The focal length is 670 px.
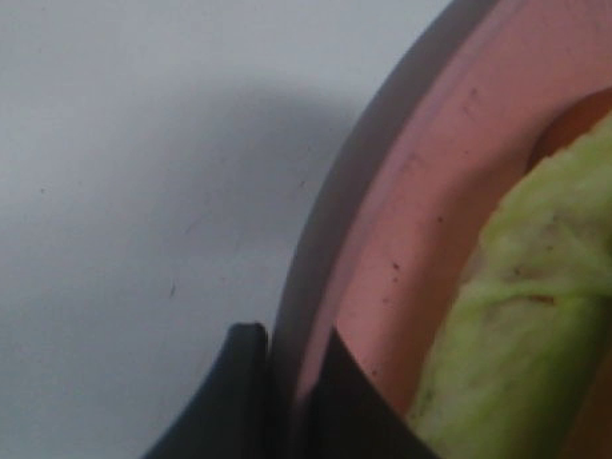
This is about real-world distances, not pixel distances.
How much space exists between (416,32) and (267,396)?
29.1 centimetres

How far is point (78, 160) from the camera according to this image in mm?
257

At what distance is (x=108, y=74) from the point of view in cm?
25.6

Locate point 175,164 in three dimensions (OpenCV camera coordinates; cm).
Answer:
(-5.6, -2.8, 28.4)

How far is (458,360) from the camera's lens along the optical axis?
12.4 cm

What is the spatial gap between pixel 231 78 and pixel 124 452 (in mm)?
175

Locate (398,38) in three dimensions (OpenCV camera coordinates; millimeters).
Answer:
(48, -100, 346)

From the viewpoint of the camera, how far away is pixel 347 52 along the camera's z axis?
328mm

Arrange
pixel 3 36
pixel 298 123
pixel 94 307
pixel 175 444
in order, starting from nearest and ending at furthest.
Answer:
pixel 175 444
pixel 3 36
pixel 94 307
pixel 298 123

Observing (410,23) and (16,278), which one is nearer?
(16,278)

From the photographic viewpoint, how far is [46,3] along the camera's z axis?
0.236 meters

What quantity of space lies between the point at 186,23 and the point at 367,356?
188 millimetres

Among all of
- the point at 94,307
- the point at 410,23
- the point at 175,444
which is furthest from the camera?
the point at 410,23

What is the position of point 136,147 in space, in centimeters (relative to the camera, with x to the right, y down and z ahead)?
(-7.0, -3.4, 27.1)

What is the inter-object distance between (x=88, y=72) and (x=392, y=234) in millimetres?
171

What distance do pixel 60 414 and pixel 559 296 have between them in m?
0.225

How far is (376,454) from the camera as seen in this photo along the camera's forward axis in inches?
3.07

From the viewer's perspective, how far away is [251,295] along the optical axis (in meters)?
0.327

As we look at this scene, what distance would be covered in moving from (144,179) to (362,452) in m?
0.217

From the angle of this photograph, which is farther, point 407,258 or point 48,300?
point 48,300

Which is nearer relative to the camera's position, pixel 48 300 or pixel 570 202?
pixel 570 202

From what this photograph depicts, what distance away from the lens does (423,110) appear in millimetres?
90

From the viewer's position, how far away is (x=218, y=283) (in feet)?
1.026
